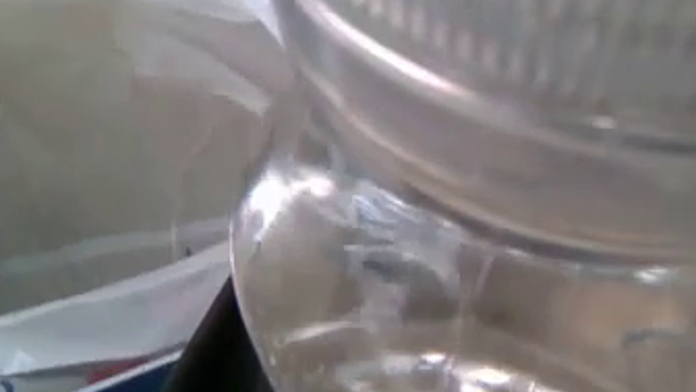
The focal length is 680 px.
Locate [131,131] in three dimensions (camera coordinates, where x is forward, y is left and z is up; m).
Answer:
(0.395, 0.119, 0.035)

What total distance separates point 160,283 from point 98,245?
0.305ft

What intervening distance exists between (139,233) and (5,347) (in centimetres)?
12.4

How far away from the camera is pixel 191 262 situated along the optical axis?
0.915 ft

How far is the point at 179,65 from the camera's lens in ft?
1.322

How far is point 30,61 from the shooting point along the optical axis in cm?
37.7

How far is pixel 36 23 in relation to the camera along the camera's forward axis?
0.372m

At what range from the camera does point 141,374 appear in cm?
25.1

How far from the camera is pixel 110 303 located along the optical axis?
0.260m

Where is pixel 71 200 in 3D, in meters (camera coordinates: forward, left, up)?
(0.359, 0.138, -0.003)

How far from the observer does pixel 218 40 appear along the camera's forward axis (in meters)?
0.386

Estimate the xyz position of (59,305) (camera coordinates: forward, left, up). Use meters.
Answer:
(0.253, 0.102, -0.040)

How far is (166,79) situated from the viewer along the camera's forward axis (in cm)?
41.1

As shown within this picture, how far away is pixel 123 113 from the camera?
1.306ft

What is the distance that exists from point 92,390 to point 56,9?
0.709ft
